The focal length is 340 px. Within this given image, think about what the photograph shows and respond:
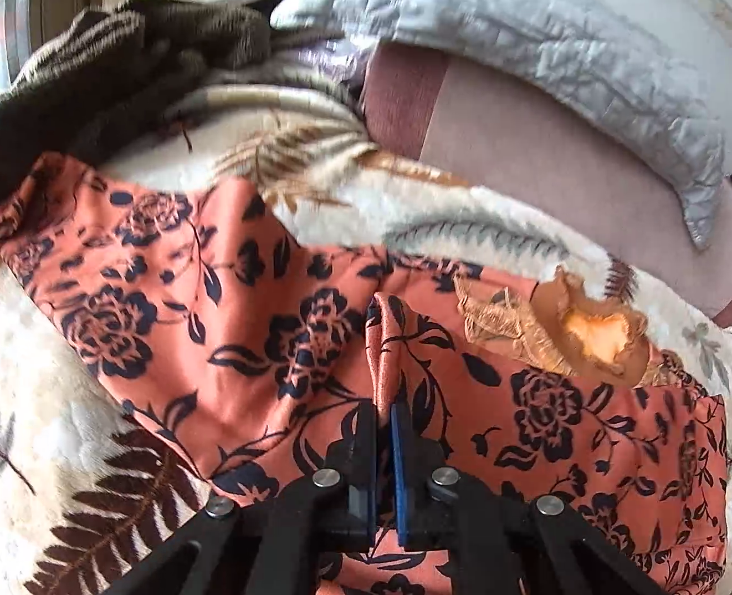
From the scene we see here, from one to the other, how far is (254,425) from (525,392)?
0.168 metres

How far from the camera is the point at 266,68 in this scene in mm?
369

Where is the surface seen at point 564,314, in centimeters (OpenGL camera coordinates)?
(16.8, -1.2, -25.4)

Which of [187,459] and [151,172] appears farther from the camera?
[151,172]

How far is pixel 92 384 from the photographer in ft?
0.463

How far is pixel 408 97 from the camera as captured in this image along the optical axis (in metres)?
0.375

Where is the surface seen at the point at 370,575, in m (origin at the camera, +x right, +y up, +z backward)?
(0.001, -0.138, -0.129)

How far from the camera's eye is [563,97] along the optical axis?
0.884ft

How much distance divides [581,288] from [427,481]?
0.924 ft

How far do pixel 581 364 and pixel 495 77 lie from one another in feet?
1.073

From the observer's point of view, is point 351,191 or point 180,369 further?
point 351,191

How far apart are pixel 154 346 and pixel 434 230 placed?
0.245 metres

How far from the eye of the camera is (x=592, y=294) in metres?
0.298

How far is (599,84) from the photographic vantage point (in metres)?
0.238

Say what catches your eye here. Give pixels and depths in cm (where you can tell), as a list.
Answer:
- orange black-flowered garment [573, 430]: 18.8 cm
- leaf-patterned blanket [3, 385]

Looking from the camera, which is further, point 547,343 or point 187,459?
point 547,343

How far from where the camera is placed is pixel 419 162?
41.9cm

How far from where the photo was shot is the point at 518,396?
0.198 metres
